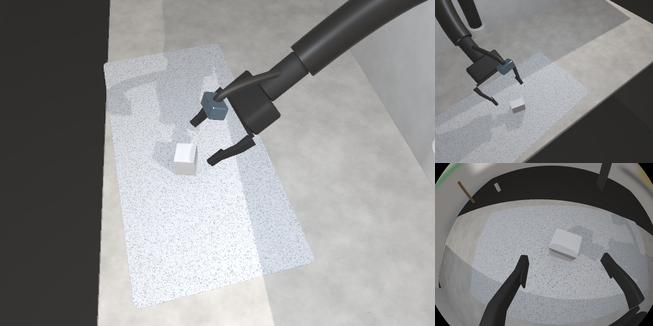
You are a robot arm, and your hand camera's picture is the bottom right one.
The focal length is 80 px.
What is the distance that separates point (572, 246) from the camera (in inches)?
4.35

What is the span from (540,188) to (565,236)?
1.675 metres

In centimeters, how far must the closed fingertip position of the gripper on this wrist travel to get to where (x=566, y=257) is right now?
3.6

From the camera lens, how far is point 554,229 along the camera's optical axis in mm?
169

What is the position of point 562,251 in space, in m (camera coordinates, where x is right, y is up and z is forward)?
(0.027, -0.010, 0.109)

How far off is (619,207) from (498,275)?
2.228 metres

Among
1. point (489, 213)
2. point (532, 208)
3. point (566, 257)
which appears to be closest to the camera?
point (566, 257)

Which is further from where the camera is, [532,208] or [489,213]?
[489,213]

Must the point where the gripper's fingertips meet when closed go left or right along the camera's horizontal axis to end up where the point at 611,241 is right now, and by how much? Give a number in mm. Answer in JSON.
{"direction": "right", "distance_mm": 141}

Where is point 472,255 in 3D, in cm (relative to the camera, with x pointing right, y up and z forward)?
(-22.5, -3.5, 16.8)

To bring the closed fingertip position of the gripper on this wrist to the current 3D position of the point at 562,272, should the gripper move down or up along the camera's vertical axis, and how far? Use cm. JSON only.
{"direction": "down", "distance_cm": 3.4}

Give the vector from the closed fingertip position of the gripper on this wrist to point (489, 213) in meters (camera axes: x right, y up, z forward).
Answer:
(-0.239, 0.136, 0.140)

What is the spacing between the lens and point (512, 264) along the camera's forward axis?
149 mm

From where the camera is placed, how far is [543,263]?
0.472 ft

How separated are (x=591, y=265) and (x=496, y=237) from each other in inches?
9.24

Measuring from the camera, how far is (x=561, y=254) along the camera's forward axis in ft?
0.387

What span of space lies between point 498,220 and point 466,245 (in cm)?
17.1

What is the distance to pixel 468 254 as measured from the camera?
172 mm

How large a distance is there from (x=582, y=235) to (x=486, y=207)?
0.388 metres

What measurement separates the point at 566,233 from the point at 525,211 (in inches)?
5.66

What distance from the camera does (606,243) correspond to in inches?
5.67

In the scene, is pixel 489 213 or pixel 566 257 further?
pixel 489 213

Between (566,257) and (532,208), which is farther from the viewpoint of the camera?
(532,208)

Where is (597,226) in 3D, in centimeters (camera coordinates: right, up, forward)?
(14.0, 4.6, 16.3)

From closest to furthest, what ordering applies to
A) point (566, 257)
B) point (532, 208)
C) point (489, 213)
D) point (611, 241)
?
1. point (566, 257)
2. point (611, 241)
3. point (532, 208)
4. point (489, 213)

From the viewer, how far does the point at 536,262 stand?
0.146m

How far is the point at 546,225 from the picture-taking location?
0.176 metres
